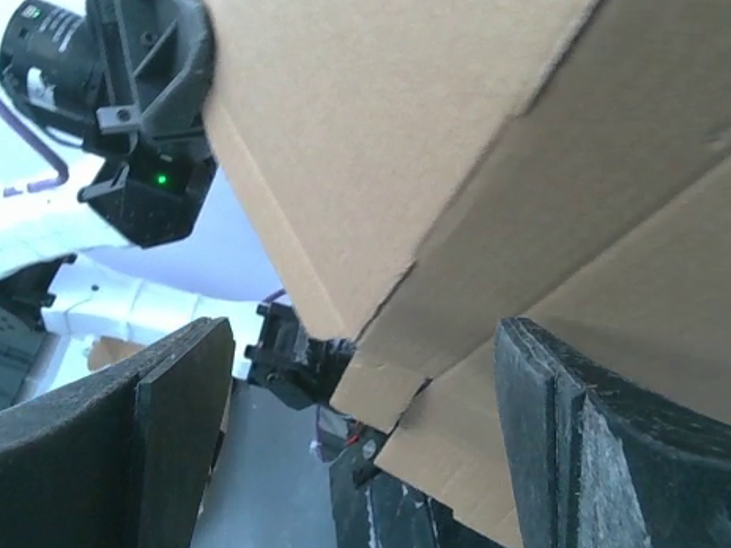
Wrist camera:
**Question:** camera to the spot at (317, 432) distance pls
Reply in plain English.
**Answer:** The spot at (317, 432) has a depth from the camera of 737mm.

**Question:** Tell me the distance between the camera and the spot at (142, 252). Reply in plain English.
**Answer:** The depth of the spot at (142, 252) is 907mm.

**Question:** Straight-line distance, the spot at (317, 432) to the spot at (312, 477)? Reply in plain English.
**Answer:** As the crow flies, the spot at (317, 432) to the spot at (312, 477) is 53mm.

